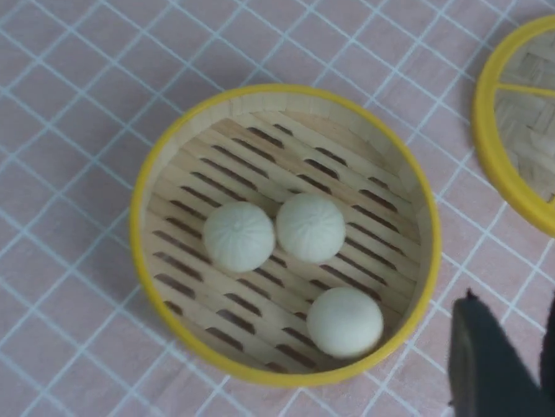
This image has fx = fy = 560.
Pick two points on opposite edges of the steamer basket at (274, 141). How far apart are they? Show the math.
Physical size ~ 21.7 cm
Opposite edges: (269, 85), (300, 386)
Size in pixels = sqrt((300 - 269)**2 + (386 - 85)**2) = 303 px
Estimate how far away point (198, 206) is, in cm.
42.5
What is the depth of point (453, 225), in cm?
46.9
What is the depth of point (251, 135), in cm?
44.3
